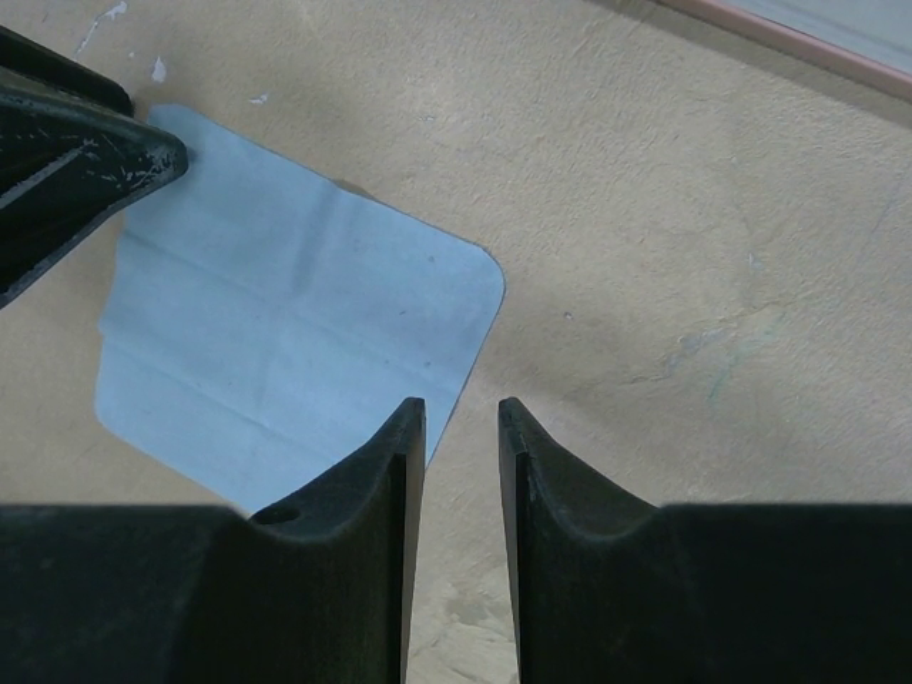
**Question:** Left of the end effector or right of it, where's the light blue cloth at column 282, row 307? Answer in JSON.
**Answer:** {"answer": "left"}

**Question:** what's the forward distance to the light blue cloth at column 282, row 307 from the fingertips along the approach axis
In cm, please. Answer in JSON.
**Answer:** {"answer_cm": 5.2}

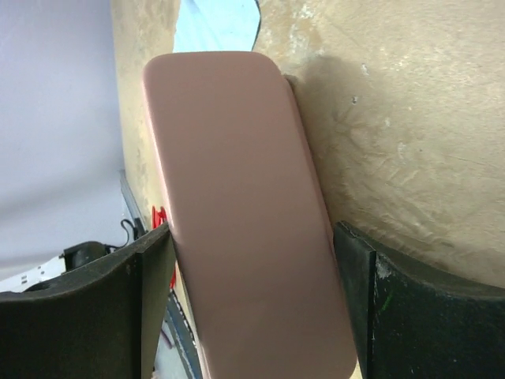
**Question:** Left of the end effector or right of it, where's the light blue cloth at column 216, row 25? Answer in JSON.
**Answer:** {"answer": "left"}

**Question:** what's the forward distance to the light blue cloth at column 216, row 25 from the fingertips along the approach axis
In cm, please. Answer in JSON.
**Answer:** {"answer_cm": 17.1}

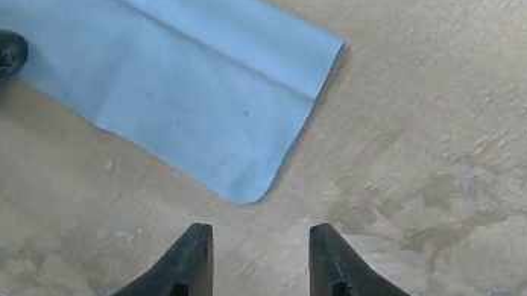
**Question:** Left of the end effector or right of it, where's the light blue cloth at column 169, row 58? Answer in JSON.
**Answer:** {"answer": "left"}

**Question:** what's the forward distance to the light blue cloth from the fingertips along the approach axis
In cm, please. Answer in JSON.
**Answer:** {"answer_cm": 8.1}

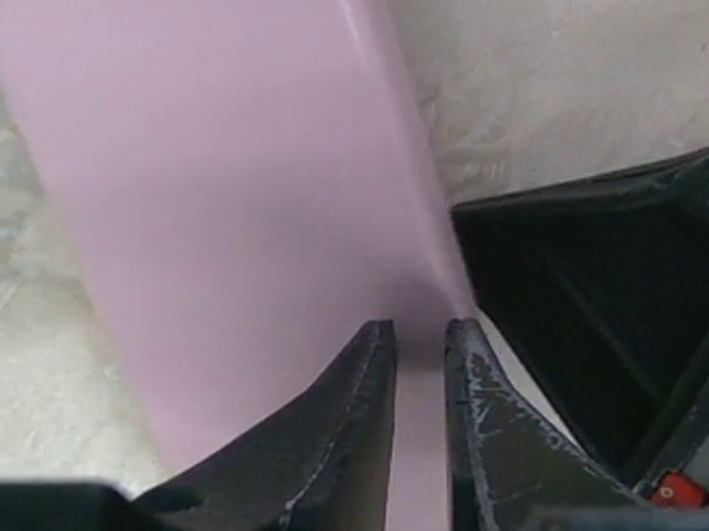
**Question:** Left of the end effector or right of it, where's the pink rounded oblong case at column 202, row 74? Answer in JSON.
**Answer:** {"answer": "left"}

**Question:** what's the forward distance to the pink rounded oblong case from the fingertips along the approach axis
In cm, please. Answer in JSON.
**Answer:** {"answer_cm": 3.0}

